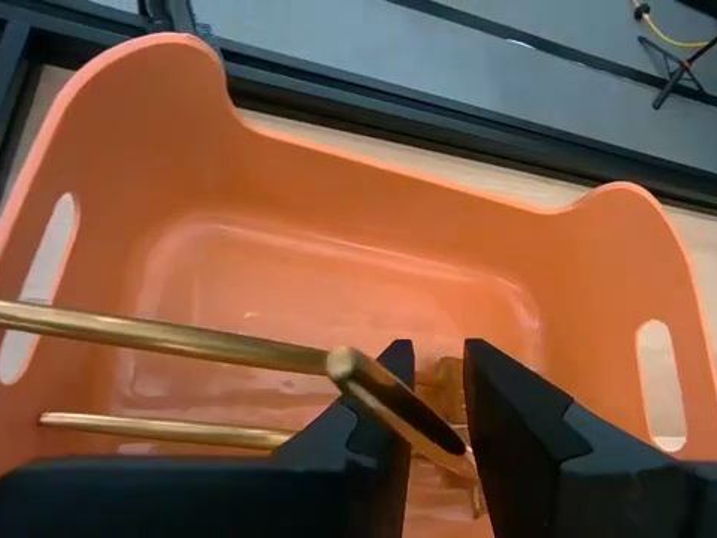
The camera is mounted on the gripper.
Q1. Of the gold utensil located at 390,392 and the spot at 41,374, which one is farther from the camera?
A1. It would be the spot at 41,374.

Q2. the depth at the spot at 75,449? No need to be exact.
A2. Estimated at 150 millimeters.

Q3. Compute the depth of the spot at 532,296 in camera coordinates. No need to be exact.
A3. About 230 millimeters from the camera.

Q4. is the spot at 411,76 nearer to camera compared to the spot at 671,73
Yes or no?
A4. Yes.

